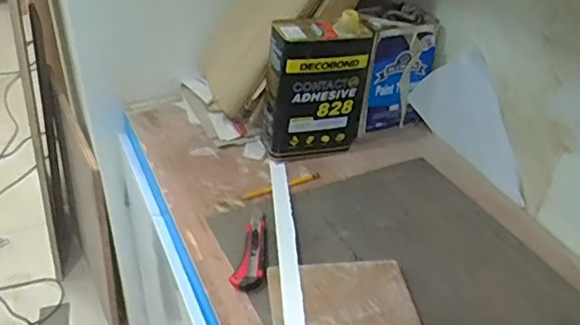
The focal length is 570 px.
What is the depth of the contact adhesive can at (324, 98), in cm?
107.9
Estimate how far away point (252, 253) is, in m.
0.878
